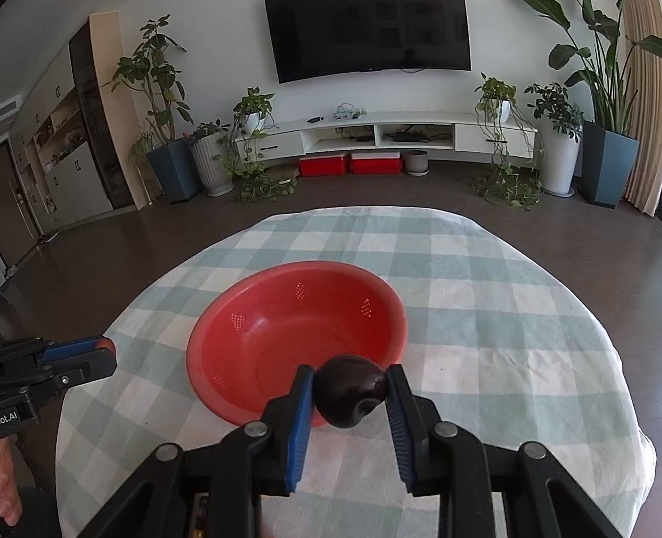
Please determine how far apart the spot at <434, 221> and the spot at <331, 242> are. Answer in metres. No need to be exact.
0.2

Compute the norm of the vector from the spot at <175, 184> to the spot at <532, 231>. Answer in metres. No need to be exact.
2.6

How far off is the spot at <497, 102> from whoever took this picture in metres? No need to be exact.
1.4

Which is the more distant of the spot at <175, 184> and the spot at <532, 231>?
spot at <175, 184>

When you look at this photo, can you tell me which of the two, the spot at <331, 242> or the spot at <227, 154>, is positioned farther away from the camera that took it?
spot at <227, 154>

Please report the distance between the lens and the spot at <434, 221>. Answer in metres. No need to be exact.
0.5

